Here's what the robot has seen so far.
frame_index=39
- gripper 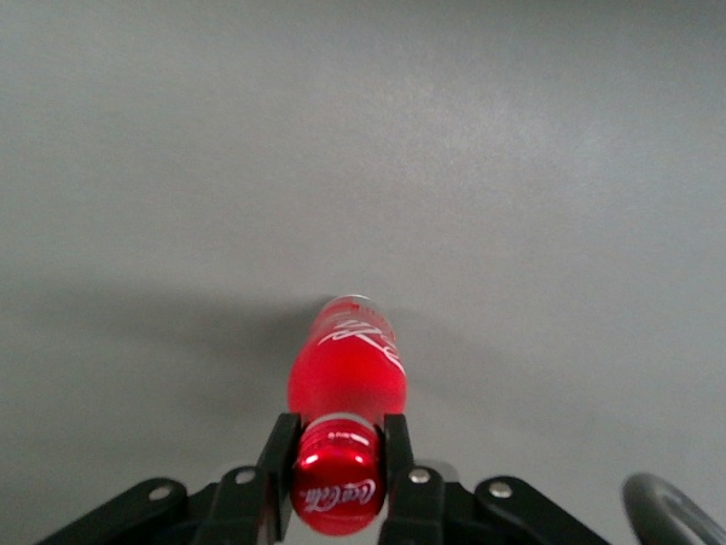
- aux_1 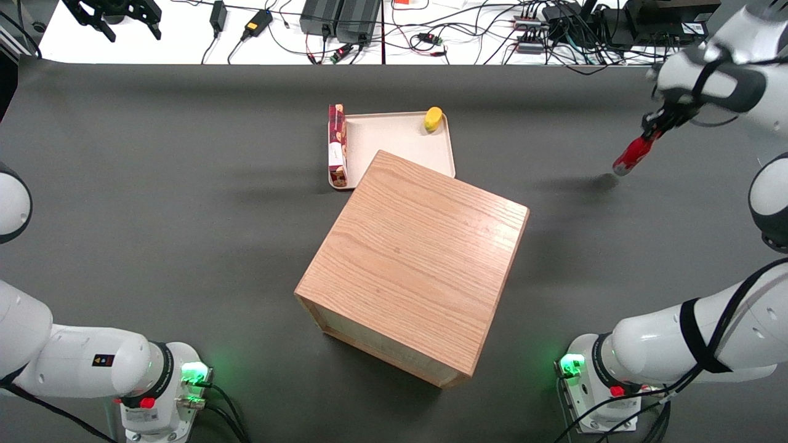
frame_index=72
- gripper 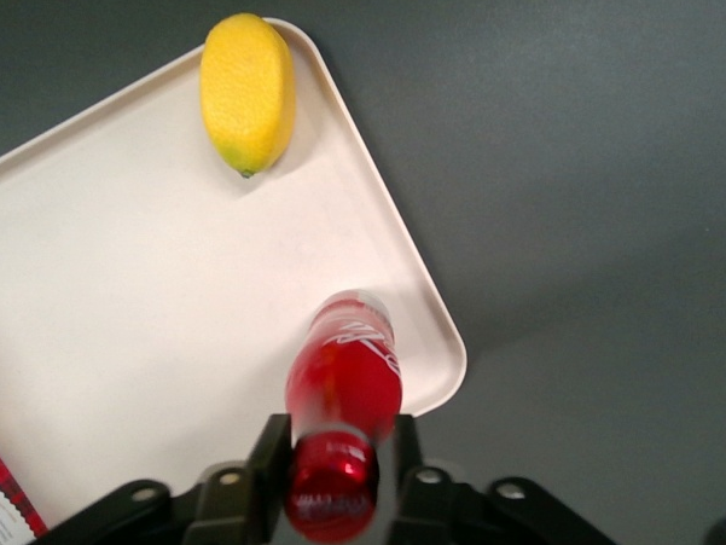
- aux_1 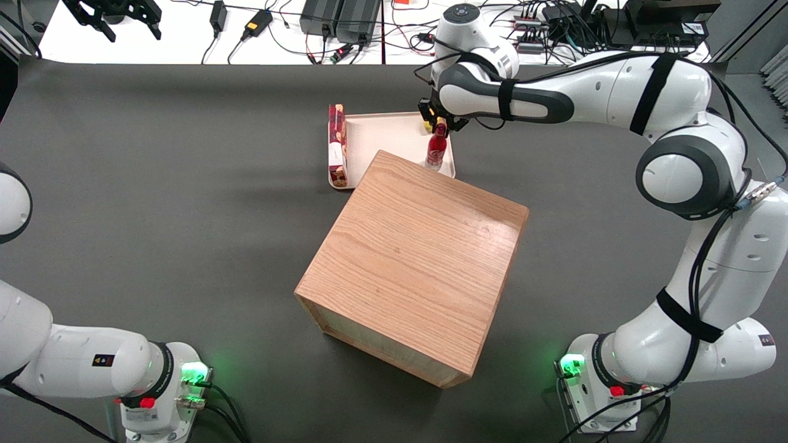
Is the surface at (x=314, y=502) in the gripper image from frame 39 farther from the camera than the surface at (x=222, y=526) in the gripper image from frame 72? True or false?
True
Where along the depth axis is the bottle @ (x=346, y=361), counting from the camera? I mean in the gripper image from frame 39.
16.8 centimetres
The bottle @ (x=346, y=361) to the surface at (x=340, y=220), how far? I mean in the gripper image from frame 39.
15.3 centimetres
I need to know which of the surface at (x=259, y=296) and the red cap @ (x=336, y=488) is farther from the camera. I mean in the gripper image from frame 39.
The surface at (x=259, y=296)
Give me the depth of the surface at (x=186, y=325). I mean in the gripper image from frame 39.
31.0 centimetres
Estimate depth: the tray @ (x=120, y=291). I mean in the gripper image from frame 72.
29.8 centimetres
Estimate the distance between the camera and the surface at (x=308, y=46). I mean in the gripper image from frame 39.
29.2 centimetres
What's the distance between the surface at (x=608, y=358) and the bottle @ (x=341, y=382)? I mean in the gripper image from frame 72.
21.8 centimetres
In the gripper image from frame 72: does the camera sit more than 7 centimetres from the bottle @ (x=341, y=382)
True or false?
True
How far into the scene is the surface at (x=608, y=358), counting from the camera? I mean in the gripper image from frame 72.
30.0 centimetres
